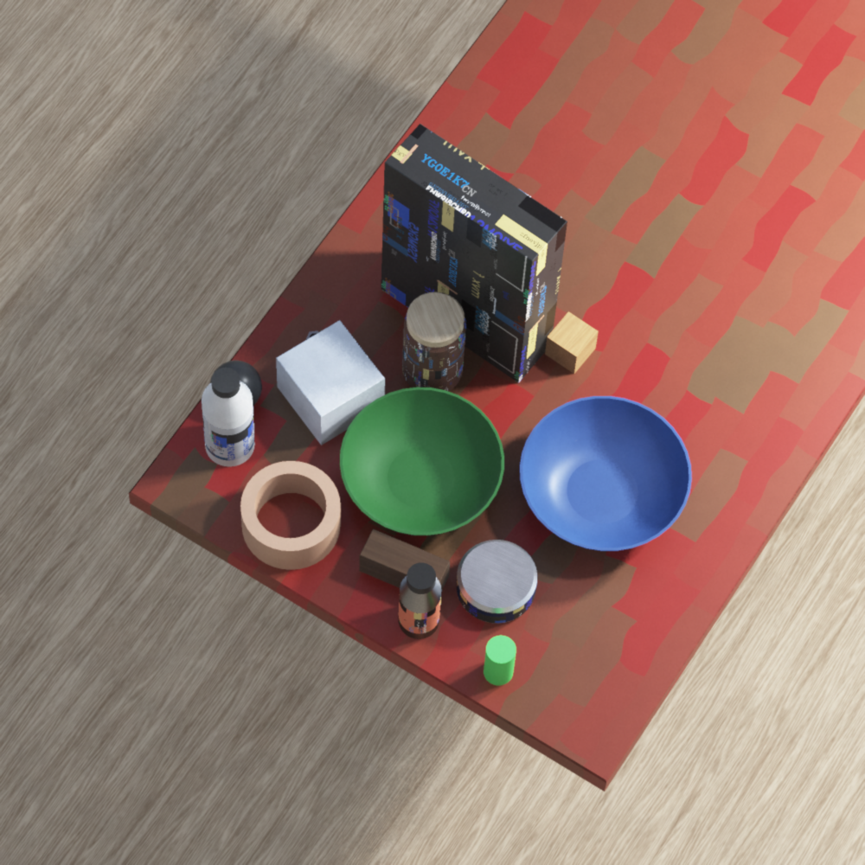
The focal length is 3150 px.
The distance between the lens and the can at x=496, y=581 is 332 centimeters.
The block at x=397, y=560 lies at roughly 332 centimeters from the camera.
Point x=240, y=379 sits 340 centimeters from the camera.
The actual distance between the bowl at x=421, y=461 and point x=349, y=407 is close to 10 centimeters.
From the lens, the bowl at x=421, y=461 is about 342 centimeters away.
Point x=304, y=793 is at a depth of 419 centimeters.
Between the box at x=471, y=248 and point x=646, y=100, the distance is 44 centimeters.
